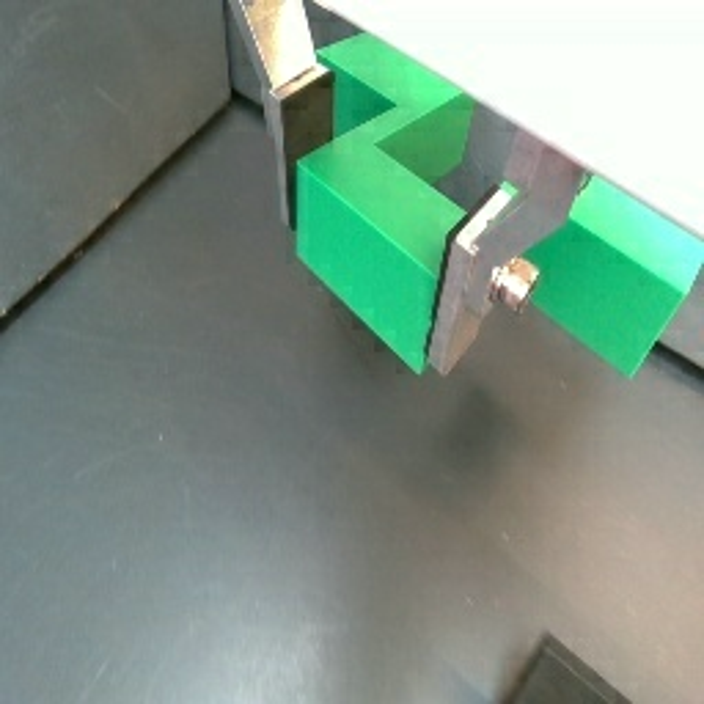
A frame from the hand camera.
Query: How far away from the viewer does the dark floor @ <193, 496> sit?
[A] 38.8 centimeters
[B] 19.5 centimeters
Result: B
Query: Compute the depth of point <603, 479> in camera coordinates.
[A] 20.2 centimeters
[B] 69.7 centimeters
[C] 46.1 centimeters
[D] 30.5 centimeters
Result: A
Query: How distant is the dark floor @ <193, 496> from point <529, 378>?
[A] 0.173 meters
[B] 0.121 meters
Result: A
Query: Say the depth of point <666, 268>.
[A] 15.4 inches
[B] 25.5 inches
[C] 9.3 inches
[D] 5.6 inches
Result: D
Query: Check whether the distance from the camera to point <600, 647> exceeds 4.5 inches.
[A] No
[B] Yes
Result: B
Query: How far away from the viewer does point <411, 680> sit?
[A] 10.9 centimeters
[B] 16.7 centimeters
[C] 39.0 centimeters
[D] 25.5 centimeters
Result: B
